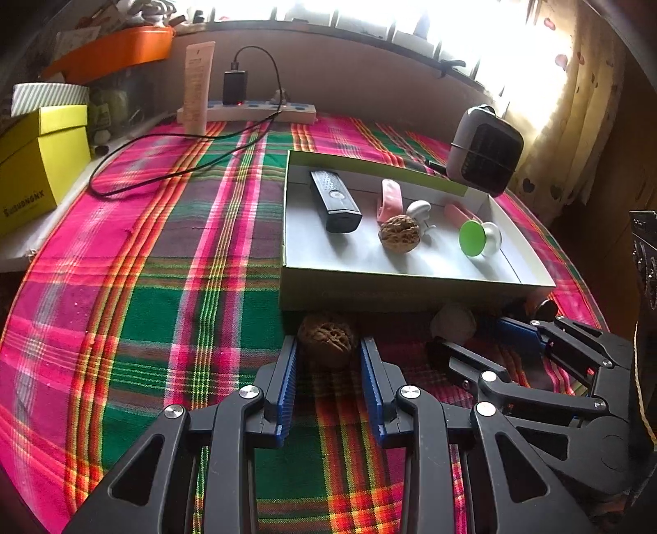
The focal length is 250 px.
what is the distance from camera to the point at (322, 102) minus the distance to the point at (222, 345)
Options: 0.198 meters | 1.206 meters | 0.362 meters | 0.661 meters
0.362 meters
What depth does the camera see the point at (505, 403) at?
Options: 0.077 meters | 0.023 meters | 0.042 meters | 0.138 meters
0.077 meters
Please report the distance between the lens and the point at (283, 95).
Options: 0.824 meters | 0.374 meters | 0.077 meters | 0.170 meters
0.374 meters
How far away from the viewer does the point at (385, 130) sit?
Options: 0.229 meters | 0.471 meters | 0.112 meters | 0.055 meters
0.471 meters
depth from camera for the point at (543, 266)
Options: 0.083 meters | 0.378 meters | 0.177 meters
0.177 meters
Checking: how far is the point at (419, 91) from my camera right now?
Options: 0.247 meters | 0.128 meters | 0.477 meters
0.477 meters
